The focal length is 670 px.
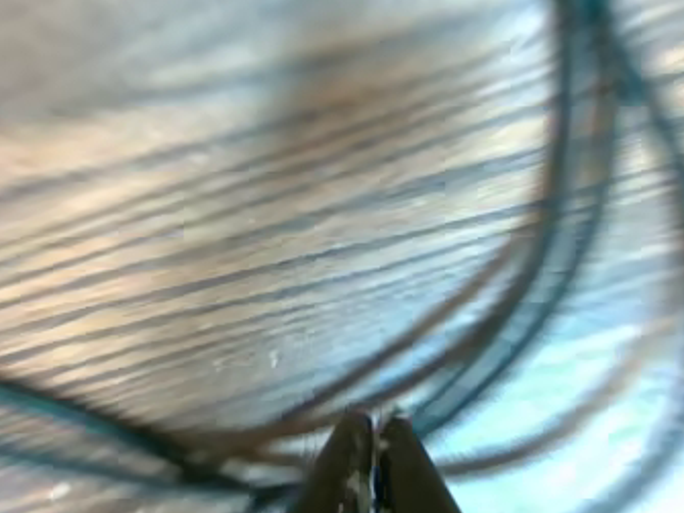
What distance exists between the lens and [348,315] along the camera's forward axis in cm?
15.0

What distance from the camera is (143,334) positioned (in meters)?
0.15

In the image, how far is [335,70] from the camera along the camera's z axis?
0.436ft

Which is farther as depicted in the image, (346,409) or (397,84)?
(346,409)

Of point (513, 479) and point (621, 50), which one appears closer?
point (621, 50)

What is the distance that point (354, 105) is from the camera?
135mm

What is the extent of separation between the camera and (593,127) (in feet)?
0.44

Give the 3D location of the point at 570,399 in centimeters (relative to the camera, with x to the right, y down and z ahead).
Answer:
(5.3, 3.3, 15.3)

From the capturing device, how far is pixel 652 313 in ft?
0.48

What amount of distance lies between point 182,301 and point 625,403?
0.342 feet

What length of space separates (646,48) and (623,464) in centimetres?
9.7

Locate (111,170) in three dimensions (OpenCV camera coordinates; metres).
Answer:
(-0.049, -0.018, 0.142)

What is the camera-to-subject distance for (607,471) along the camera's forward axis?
0.16 meters

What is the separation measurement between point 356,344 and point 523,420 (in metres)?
0.04

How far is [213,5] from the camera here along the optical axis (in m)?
0.13

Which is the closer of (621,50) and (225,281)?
(621,50)

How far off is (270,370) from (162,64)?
7.1 cm

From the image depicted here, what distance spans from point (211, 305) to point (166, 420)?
31mm

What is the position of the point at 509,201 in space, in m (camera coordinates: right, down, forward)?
(0.036, -0.012, 0.139)

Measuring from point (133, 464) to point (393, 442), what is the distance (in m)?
0.10

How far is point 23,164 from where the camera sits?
0.14 meters
